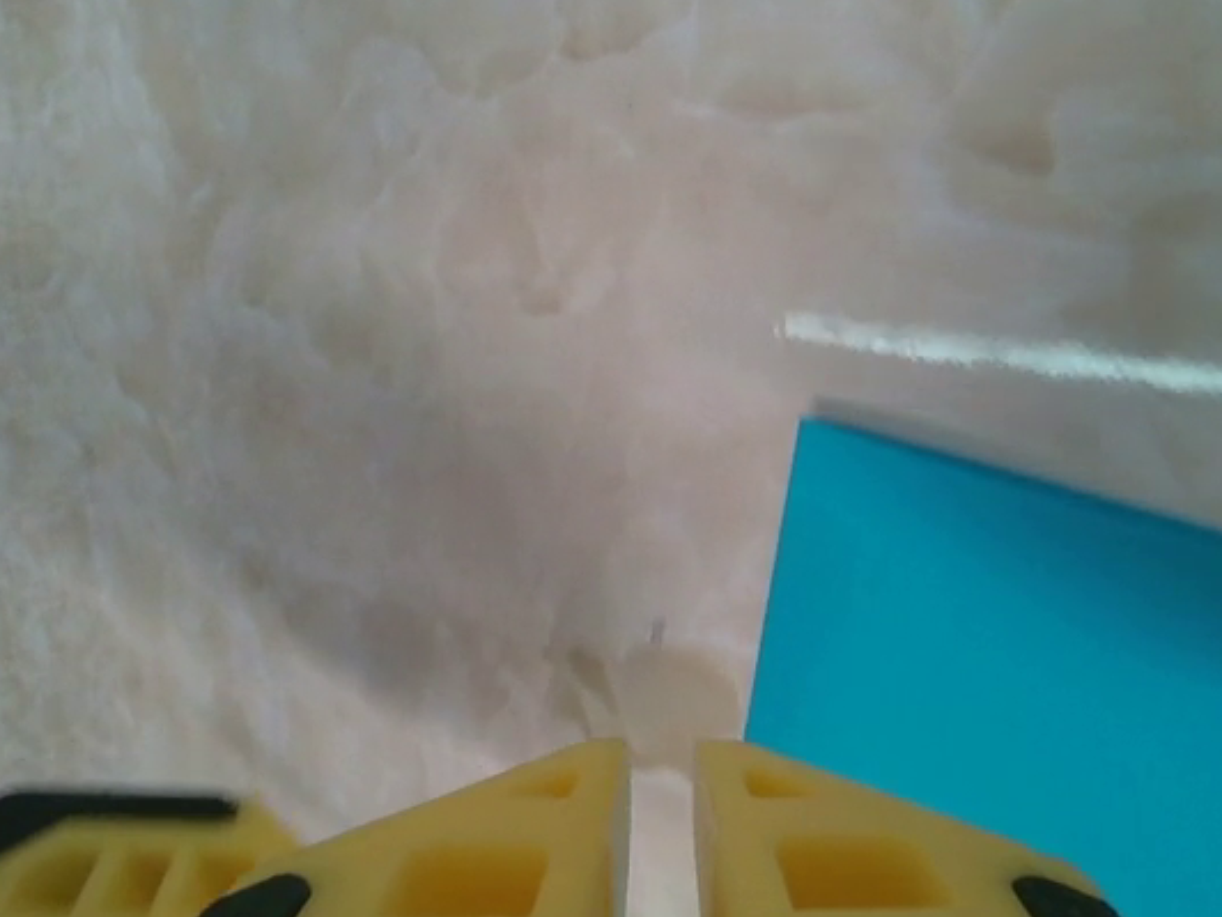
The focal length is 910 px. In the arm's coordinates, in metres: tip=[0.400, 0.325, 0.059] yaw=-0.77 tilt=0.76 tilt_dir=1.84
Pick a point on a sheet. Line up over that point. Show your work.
Sheet: pixel (1073, 683)
Where the gripper would land: (878, 657)
Gap right in the picture ≈ 0.027 m
Gap up in the picture ≈ 0.002 m
Picture right, in the arm's axes = (cos(yaw), sin(yaw)) = (cos(-0.77), sin(-0.77)) = (0.718, -0.696)
Picture up, in the arm's axes = (-sin(yaw), cos(yaw)) = (0.696, 0.718)
Move = gap right × picture right + gap up × picture up = 0.027 × (0.718, -0.696) + 0.002 × (0.696, 0.718) = (0.021, -0.017) m
Goal = tip + move = (0.400, 0.325) + (0.021, -0.017) = (0.421, 0.308) m
Distance to move = √(0.021² + (-0.017)²) = 0.027 m
Lined up already (within 0.02 m)? 0.027 ≥ 0.02, so no
